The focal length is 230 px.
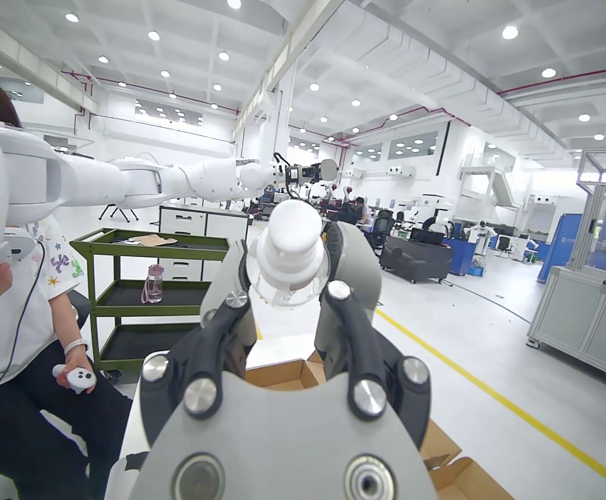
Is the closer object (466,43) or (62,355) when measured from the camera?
(62,355)

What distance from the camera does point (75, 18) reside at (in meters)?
3.351

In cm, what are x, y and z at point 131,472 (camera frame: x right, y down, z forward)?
(-25.7, 36.5, 31.5)

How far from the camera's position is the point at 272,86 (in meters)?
4.346

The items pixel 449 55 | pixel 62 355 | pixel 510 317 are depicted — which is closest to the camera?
pixel 62 355

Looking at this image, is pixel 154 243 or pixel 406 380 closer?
pixel 406 380

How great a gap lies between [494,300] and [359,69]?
13.707 feet

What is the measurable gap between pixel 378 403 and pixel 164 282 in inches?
63.74

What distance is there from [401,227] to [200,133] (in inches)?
236.05

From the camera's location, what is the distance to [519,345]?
6.391 ft

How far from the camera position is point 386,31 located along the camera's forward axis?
2.664 meters

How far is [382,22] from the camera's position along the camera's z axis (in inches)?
102.48

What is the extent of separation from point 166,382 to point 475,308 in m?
3.526

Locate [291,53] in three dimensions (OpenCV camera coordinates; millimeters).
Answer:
(-69, -2735, 3208)

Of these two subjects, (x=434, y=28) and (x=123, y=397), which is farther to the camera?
(x=434, y=28)

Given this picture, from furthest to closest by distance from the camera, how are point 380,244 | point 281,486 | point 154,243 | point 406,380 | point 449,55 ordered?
1. point 380,244
2. point 449,55
3. point 154,243
4. point 406,380
5. point 281,486

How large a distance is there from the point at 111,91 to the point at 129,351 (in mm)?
7792

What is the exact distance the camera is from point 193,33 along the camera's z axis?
146.31 inches

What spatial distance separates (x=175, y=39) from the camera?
3923 mm

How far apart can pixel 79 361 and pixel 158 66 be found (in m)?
6.560

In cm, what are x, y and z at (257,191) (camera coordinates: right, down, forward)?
(-11.5, -14.0, 66.2)

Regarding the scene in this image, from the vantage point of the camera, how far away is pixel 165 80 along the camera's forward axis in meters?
5.476

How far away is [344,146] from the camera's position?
6.490 m
